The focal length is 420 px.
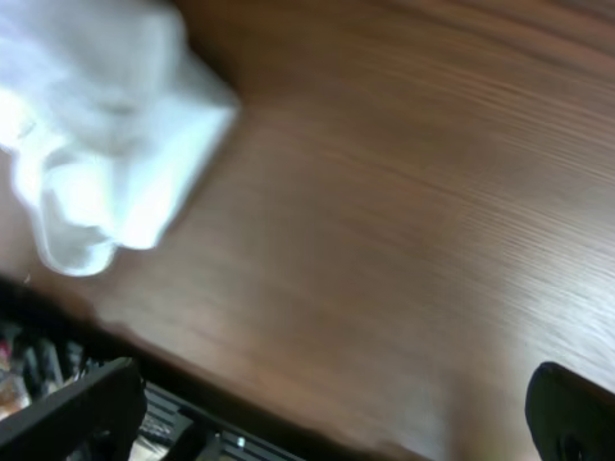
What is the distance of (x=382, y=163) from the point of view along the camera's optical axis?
20.6 cm

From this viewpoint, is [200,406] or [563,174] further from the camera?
[200,406]

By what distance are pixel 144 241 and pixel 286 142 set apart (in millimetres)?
139

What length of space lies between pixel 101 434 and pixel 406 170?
0.540 ft

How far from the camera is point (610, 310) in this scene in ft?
0.629

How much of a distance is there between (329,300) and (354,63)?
0.141 metres

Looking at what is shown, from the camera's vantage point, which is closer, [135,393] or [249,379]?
[135,393]

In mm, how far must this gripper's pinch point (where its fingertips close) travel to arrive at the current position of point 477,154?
135

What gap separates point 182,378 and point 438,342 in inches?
9.40

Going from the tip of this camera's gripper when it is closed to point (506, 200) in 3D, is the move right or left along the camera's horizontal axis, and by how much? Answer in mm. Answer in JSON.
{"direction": "right", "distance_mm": 87}

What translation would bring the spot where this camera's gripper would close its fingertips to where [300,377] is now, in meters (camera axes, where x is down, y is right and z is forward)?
(0.074, -0.011, 0.214)

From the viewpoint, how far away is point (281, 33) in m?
0.197

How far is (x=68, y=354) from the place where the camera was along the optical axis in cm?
39.4

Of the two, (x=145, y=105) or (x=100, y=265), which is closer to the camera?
(x=145, y=105)

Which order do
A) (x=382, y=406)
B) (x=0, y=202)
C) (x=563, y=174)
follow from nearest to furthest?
(x=563, y=174) → (x=382, y=406) → (x=0, y=202)

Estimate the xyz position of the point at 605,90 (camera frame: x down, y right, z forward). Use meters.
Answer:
(-0.055, 0.117, 0.154)

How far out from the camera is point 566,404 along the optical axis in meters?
0.077

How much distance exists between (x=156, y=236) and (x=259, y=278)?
0.264 feet

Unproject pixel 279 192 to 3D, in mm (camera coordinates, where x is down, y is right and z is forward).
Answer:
(-22, -15, 240)

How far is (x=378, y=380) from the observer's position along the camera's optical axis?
278mm

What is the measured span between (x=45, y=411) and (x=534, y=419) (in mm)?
97

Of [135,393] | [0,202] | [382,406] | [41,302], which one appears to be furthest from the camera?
[41,302]

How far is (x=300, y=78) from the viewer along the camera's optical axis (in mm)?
204

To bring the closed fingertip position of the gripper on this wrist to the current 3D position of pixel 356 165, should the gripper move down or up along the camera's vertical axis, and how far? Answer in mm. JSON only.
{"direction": "up", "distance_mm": 68}

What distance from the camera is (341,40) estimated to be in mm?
188

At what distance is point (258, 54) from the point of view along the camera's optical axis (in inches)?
8.15

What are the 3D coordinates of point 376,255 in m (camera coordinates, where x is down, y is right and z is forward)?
(0.014, 0.039, 0.233)
